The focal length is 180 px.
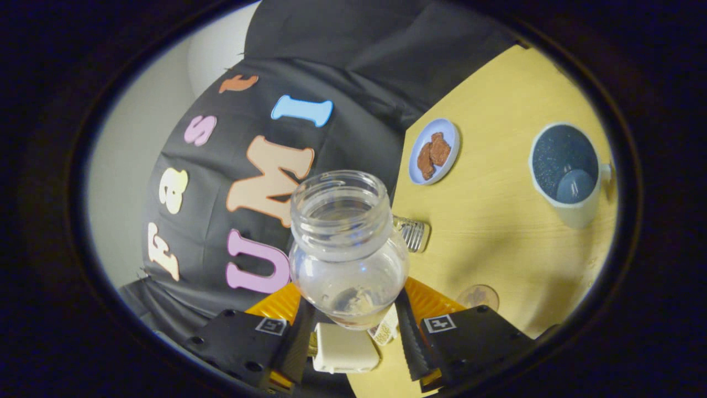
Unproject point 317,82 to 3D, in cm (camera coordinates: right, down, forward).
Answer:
(-21.3, -74.0, 71.6)

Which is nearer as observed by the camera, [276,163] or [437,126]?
[437,126]

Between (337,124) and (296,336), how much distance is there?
823 millimetres

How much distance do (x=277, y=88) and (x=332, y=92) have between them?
0.323 metres

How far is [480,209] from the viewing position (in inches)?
9.76

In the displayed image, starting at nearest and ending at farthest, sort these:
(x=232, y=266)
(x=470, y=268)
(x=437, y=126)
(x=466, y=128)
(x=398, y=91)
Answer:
(x=470, y=268) → (x=466, y=128) → (x=437, y=126) → (x=232, y=266) → (x=398, y=91)

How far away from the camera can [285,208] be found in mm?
644

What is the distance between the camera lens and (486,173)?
0.846 ft

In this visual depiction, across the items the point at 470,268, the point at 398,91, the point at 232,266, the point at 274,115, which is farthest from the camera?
the point at 398,91

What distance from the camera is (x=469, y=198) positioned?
0.282 meters

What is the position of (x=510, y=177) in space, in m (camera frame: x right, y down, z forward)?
(0.235, -0.052, 0.203)

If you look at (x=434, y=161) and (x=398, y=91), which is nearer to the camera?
(x=434, y=161)

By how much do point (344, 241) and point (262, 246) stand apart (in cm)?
67.2

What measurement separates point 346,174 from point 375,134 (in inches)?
28.72

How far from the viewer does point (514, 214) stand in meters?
0.181

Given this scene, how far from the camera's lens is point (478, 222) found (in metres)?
0.244

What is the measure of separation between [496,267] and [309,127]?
32.30 inches

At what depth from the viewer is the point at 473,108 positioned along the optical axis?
12.69 inches

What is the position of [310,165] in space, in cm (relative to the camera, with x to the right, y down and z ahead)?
(-18.9, -18.4, 68.1)

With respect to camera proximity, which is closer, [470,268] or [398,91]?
[470,268]

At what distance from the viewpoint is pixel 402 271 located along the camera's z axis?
0.095m

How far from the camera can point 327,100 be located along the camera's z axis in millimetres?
727
